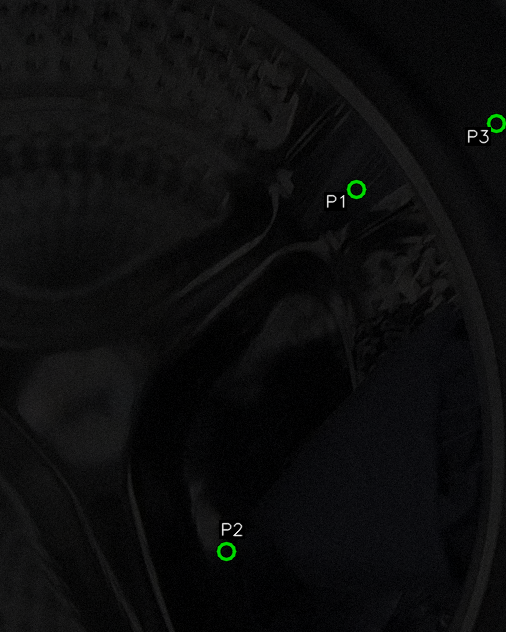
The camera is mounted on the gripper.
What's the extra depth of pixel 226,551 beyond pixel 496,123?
8.1 inches
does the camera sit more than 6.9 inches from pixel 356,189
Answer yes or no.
yes
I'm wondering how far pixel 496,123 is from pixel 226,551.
13.5 inches
